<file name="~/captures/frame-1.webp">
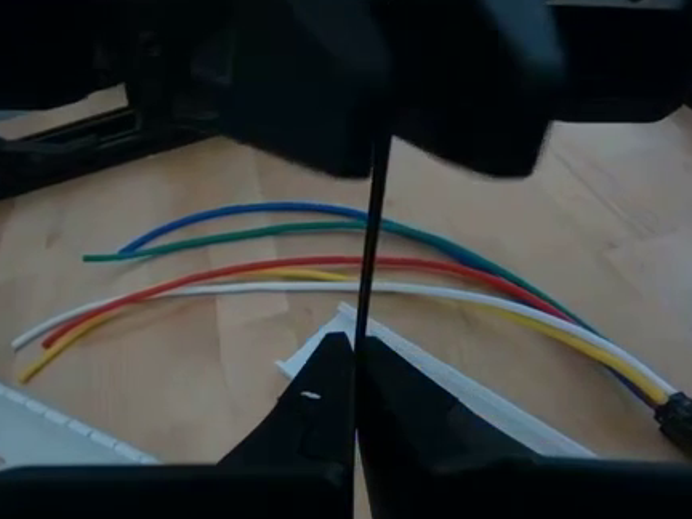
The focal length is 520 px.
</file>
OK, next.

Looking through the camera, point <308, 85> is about 6.7cm away.
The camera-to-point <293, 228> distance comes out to 34.0cm.
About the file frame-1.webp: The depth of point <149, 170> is 43.1cm.
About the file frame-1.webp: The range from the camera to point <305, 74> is 6.7cm.
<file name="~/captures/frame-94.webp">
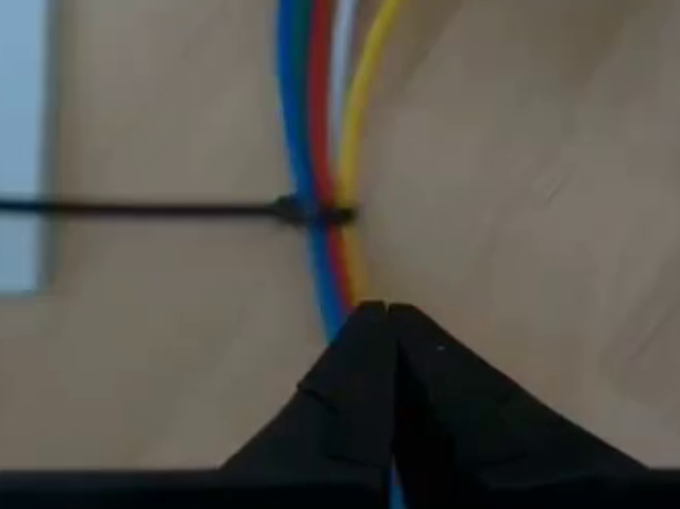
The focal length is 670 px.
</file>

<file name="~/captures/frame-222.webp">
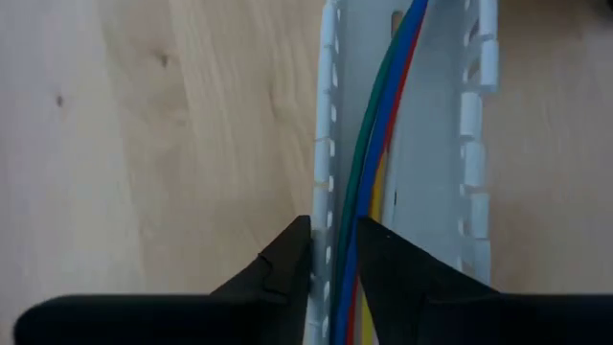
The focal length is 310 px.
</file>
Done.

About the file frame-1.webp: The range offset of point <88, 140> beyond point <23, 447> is 19.0cm.
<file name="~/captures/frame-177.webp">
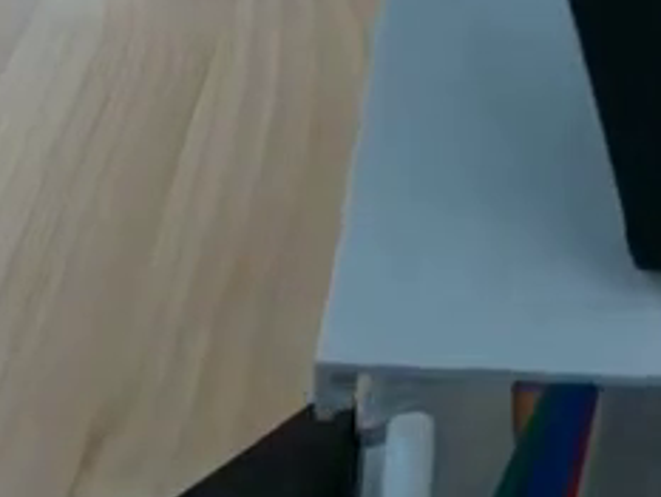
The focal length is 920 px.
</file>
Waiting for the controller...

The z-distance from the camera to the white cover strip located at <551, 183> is 10.6cm.
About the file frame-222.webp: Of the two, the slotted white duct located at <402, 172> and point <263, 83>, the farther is point <263, 83>.
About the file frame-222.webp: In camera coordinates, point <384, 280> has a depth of 7.9cm.
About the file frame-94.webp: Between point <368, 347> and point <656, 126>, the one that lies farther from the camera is point <656, 126>.
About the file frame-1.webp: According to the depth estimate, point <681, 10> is 13.1cm from the camera.
